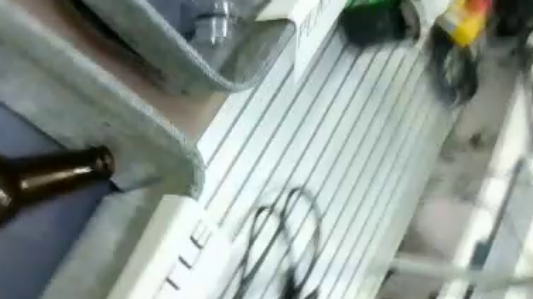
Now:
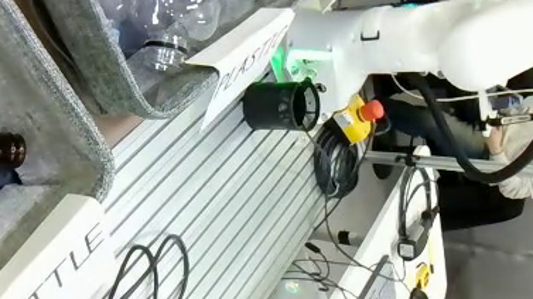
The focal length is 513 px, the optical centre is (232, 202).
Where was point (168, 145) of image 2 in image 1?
[271, 98]
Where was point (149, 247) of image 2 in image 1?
[274, 205]
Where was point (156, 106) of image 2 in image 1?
[236, 77]
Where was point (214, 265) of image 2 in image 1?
[345, 207]
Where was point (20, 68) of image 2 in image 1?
[78, 85]
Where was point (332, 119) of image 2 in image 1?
[436, 25]
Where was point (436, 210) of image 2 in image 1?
out of view
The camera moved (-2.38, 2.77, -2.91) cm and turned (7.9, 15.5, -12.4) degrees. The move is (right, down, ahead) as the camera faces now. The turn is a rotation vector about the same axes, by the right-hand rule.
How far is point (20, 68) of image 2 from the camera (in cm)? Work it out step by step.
Match in image 1: (78, 85)
Lens distortion: too large to triangulate
Depth ≈ 31.6 cm
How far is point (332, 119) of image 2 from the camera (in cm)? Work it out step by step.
Match in image 1: (436, 25)
Lens distortion: too large to triangulate
Depth ≈ 100.7 cm
